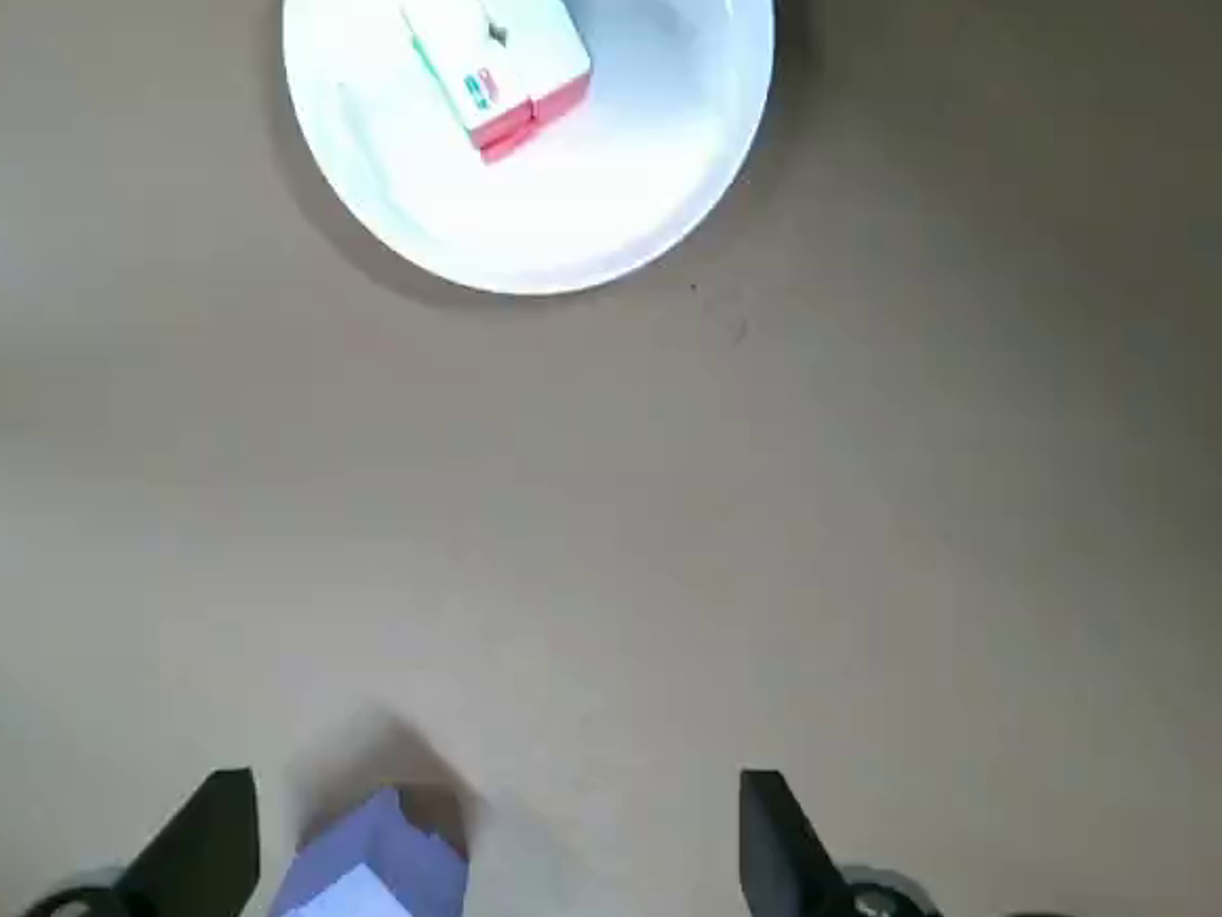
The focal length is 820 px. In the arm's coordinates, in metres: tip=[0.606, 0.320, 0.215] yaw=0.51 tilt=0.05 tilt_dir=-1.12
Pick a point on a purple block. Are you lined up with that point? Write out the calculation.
Purple block: at (361, 905)
Where the gripper would land: (533, 538)
Offset right in the image ≈ -0.069 m
Offset up in the image ≈ -0.133 m
Image right, in the arm's axes = (cos(yaw), sin(yaw)) = (cos(0.51), sin(0.51)) = (0.873, 0.488)
Image up, in the arm's axes = (-sin(yaw), cos(yaw)) = (-0.488, 0.873)
Move = offset right × image right + offset up × image up = -0.069 × (0.873, 0.488) + (-0.133) × (-0.488, 0.873) = (0.005, -0.150) m
Target = tip + move = (0.606, 0.320) + (0.005, -0.150) = (0.611, 0.170) m
Distance to move = √(0.005² + (-0.150)²) = 0.150 m
Lined up (within 0.02 m)? 0.150 ≥ 0.02, so no
